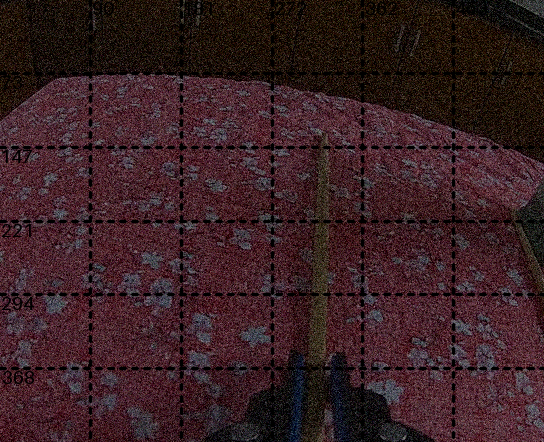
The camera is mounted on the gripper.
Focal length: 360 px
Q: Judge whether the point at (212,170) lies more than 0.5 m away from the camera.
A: No
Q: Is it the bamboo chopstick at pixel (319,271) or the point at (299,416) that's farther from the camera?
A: The bamboo chopstick at pixel (319,271)
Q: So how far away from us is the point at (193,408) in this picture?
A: 0.106 m
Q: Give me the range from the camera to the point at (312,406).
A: 0.108 m
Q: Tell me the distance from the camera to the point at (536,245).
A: 0.184 m
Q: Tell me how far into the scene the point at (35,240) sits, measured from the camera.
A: 0.154 m
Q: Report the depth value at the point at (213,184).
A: 0.195 m
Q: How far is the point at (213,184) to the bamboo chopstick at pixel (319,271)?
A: 0.080 m
